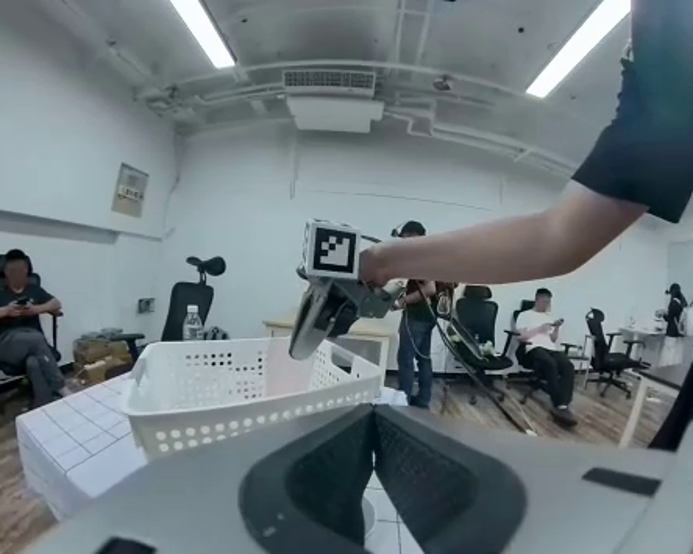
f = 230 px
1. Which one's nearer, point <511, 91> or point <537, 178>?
point <511, 91>
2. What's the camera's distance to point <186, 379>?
0.38 metres
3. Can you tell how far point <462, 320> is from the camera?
2.38 metres
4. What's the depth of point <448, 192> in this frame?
2.60 metres
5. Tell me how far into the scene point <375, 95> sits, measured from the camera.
2.17 metres
